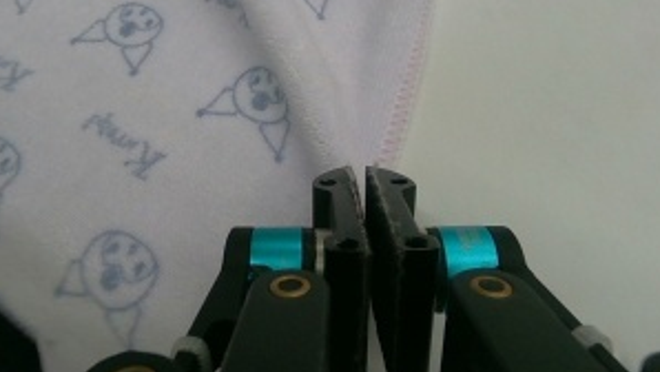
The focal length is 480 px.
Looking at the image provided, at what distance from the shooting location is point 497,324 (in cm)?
6.3

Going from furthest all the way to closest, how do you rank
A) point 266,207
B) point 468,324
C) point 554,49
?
point 554,49, point 266,207, point 468,324

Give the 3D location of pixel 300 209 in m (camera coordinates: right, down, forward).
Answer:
(-0.008, 0.006, 0.121)

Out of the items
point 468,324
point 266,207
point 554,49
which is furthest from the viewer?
point 554,49

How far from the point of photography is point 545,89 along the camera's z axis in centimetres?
14.1

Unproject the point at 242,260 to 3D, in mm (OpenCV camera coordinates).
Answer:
(-15, 13, 82)

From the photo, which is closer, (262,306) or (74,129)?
(262,306)

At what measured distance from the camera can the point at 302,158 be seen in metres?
0.127

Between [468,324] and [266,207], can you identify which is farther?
[266,207]

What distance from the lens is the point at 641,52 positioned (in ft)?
0.461

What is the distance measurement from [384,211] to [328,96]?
5.2cm

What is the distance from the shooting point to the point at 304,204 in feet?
0.401

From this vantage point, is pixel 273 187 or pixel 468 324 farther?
pixel 273 187

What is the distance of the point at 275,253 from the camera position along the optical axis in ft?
0.272

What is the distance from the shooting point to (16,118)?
0.437 feet

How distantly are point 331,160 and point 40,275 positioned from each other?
7.9 centimetres

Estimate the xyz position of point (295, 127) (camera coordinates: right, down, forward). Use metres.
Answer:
(-0.009, -0.016, 0.129)

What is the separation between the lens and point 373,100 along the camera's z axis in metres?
0.134

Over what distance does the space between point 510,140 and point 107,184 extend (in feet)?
0.363

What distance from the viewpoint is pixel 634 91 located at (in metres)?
0.135

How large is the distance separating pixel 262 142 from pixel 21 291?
0.235 ft

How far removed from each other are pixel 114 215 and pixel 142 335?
0.106ft

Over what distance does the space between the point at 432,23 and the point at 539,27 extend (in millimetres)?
33
